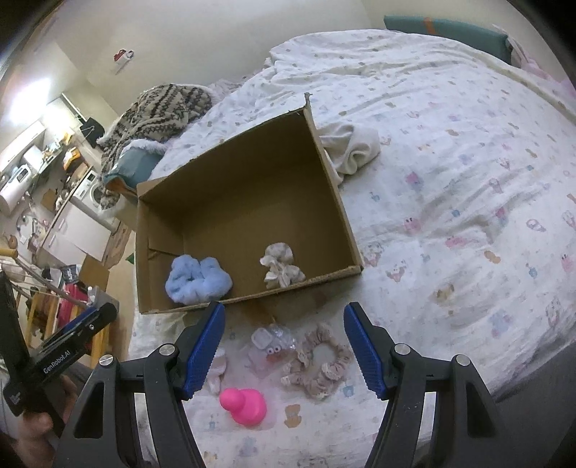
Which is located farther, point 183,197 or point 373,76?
point 373,76

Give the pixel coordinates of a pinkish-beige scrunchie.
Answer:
(319, 364)

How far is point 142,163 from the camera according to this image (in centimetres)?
58.0

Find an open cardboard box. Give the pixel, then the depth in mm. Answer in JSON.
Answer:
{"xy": [334, 187], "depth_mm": 186}

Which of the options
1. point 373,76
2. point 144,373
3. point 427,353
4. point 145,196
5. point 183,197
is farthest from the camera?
point 373,76

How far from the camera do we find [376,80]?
511mm

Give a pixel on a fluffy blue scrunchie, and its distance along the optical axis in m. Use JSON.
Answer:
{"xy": [198, 279], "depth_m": 0.280}

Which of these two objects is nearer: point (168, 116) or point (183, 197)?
point (183, 197)

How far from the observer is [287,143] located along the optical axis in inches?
10.32

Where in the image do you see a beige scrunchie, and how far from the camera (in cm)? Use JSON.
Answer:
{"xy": [281, 268], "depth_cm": 26.8}

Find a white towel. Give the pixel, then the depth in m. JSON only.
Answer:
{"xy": [351, 149], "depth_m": 0.290}

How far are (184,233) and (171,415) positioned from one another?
0.37 metres

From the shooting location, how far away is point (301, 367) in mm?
207

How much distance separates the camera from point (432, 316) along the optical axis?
0.18 metres

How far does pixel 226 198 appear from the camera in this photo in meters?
0.35

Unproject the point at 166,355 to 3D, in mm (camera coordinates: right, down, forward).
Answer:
(-46, 40, 69)

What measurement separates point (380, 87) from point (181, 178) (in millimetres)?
592

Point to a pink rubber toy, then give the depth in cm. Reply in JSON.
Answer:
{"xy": [244, 405], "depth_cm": 18.9}

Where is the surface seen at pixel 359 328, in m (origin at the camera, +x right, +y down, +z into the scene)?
(0.033, 0.035, 0.090)

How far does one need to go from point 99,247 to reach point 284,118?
115.26 inches

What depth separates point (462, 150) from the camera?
24.2 centimetres

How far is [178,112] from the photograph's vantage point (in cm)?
73.9

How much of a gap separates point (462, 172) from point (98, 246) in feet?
10.26
